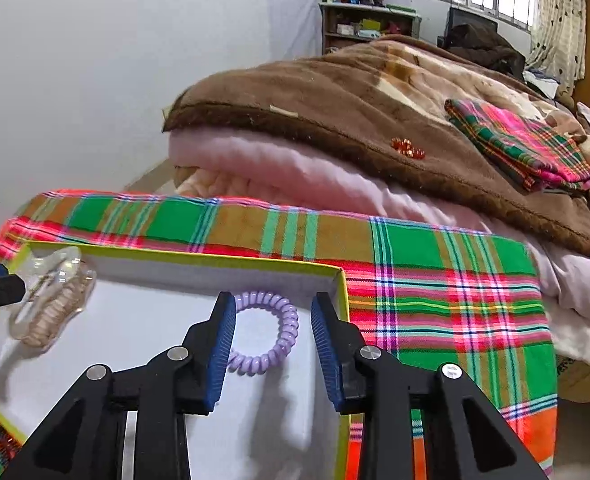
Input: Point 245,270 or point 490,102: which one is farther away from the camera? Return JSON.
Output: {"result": "point 490,102"}
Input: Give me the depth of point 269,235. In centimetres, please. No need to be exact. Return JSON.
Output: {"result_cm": 21}
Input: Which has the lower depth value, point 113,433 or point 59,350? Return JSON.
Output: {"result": "point 113,433"}
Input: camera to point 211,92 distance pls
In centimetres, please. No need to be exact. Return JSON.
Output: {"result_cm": 37}
